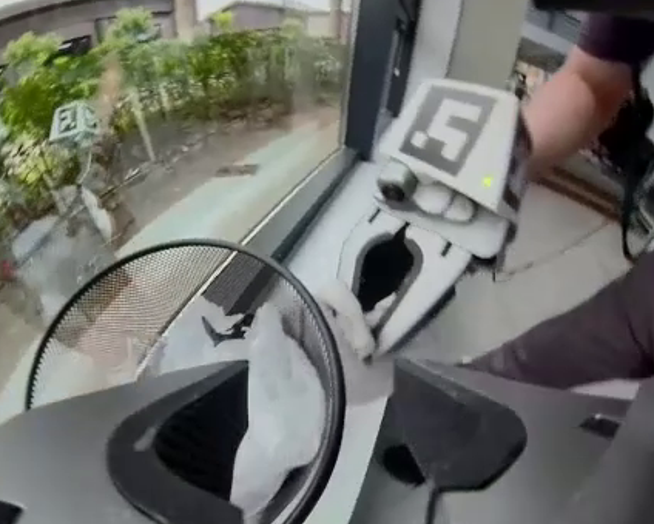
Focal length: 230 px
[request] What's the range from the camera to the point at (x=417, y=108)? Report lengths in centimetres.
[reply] 13.1 centimetres
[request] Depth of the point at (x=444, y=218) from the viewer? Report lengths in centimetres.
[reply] 13.7 centimetres
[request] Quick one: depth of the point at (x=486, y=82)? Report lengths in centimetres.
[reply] 93.7 centimetres
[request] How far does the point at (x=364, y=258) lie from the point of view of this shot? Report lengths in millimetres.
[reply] 182 millimetres
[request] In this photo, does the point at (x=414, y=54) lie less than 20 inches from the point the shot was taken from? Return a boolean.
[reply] false
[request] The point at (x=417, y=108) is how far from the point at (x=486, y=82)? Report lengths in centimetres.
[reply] 145.5 centimetres
